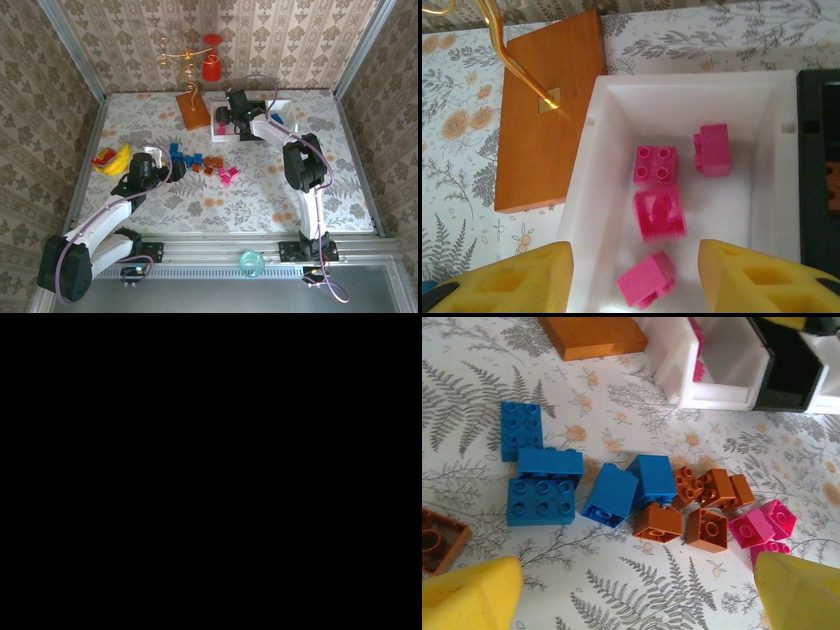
Query: Tell me how far into the scene the black bin seen at (x=814, y=163) sits, measured from the camera.
[1] 12 centimeters
[2] 5 centimeters
[3] 3 centimeters
[4] 8 centimeters
Result: [1]
Query: Tell me how far into the scene the surface at (x=644, y=251) sits, measured from the camera.
[1] 14 centimeters
[2] 29 centimeters
[3] 20 centimeters
[4] 10 centimeters
Result: [3]
Query: Tell me how far into the scene the surface at (x=688, y=34) sits, measured from the camera.
[1] 41 centimeters
[2] 17 centimeters
[3] 26 centimeters
Result: [3]
Query: Tell me how far into the scene the surface at (x=422, y=151) sits, measured from the camera.
[1] 32 centimeters
[2] 20 centimeters
Result: [1]
Query: Tell me how far into the scene the surface at (x=754, y=52) sits, measured from the camera.
[1] 23 centimeters
[2] 14 centimeters
Result: [1]
